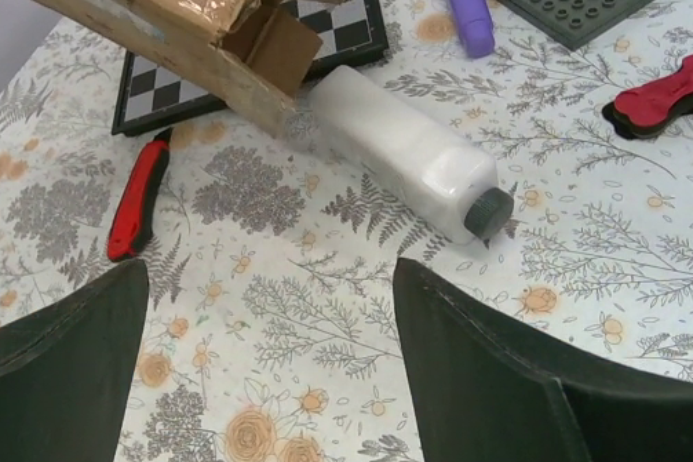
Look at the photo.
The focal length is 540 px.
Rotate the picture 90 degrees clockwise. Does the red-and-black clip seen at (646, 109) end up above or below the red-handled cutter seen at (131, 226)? below
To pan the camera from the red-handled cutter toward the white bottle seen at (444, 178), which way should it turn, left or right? right
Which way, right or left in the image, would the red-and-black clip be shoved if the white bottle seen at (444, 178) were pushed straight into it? right
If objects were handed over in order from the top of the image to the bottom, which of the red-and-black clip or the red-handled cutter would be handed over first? the red-and-black clip
